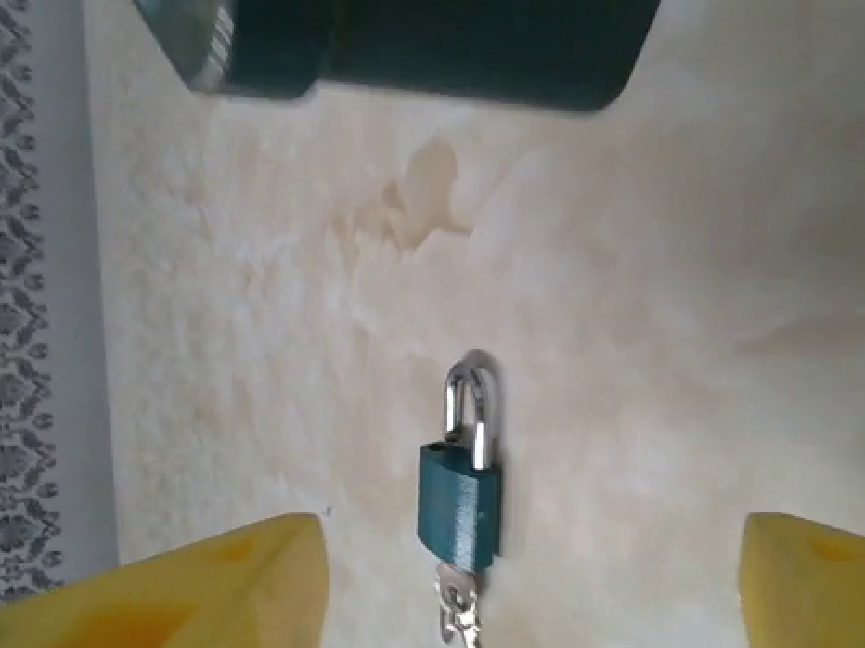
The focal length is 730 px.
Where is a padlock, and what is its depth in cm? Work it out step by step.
Position in the image: (457, 470)
Opposite edges: (459, 362), (459, 569)
Size in pixels = 569 - 362 = 207 px
Real size ≈ 5.0 cm
Depth = focal length × real size / size in pixels = 730 × 5.0 / 207 = 17.6 cm
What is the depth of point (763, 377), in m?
0.118
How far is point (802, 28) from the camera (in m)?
0.109
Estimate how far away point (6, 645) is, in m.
0.063
